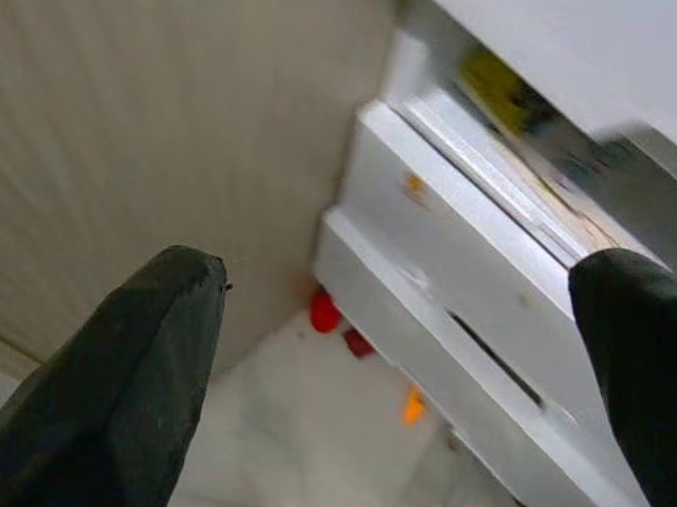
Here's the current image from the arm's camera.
Operator: How much farther from the camera is the white drawers at [464, 267] than pixel [647, 66]?
(a) 2.4 inches (b) 17.3 inches (c) 9.0 inches (d) 4.7 inches
Robot: (c) 9.0 inches
Operator: How far off is pixel [322, 198] from whoever took this picture?
(a) 12.0 inches (b) 7.1 inches (c) 33.9 inches (d) 20.1 inches
Robot: (d) 20.1 inches
Operator: Compare pixel [512, 329] with pixel [41, 319]: which one is closer to the camera?
(a) pixel [41, 319] (b) pixel [512, 329]
Robot: (a) pixel [41, 319]
Operator: Which one is deeper in the image, pixel [635, 242] or pixel [644, 42]?
(a) pixel [644, 42] (b) pixel [635, 242]
Robot: (b) pixel [635, 242]
Operator: what depth is pixel [179, 22] at
(a) 61.1 inches (b) 16.3 inches (c) 31.5 inches (d) 8.4 inches
Robot: (d) 8.4 inches
